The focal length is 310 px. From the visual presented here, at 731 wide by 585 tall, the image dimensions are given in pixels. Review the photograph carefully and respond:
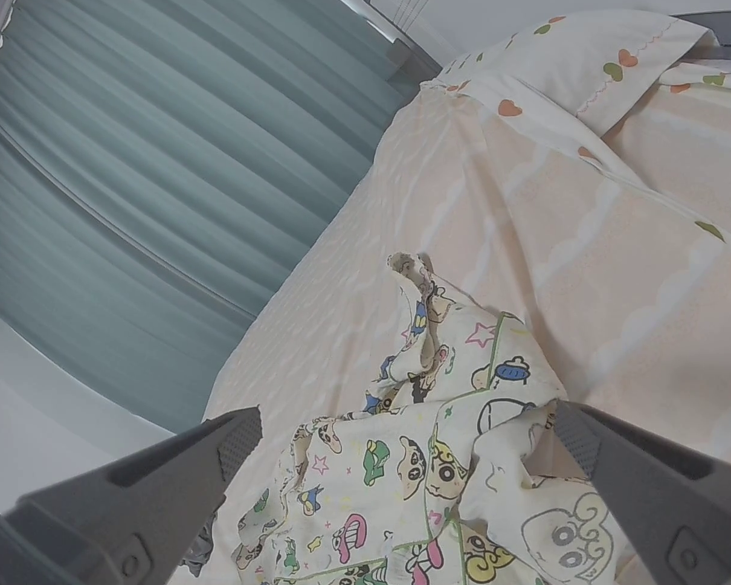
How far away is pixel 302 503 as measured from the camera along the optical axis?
1.120 feet

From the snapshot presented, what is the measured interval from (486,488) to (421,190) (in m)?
0.301

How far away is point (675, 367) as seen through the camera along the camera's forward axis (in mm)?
118

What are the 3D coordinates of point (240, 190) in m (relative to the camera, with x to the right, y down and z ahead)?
(-0.670, -0.522, 1.541)

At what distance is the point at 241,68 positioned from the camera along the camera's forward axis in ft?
4.021

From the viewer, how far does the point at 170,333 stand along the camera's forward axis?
1.997 m

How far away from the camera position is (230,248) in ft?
5.600

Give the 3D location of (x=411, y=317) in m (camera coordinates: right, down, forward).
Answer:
(0.047, 0.026, 0.323)

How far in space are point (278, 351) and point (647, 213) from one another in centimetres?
86.3

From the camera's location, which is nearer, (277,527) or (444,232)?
(444,232)

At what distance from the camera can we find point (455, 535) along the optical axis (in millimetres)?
164

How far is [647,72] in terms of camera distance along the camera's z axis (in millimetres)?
192

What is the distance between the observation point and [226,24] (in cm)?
110.0

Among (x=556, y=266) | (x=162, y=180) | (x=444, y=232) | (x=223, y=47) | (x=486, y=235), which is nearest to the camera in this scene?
(x=556, y=266)

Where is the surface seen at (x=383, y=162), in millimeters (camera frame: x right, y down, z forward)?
(35, -278, 633)

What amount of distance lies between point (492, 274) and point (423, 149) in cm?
22.8

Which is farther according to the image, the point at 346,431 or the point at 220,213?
the point at 220,213

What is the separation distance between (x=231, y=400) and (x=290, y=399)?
654 mm

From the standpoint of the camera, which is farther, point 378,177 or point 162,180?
point 162,180

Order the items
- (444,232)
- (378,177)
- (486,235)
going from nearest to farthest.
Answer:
1. (486,235)
2. (444,232)
3. (378,177)

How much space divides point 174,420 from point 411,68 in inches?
120.44

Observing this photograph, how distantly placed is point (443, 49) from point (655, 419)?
41.87 inches

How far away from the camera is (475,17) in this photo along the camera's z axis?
484 millimetres
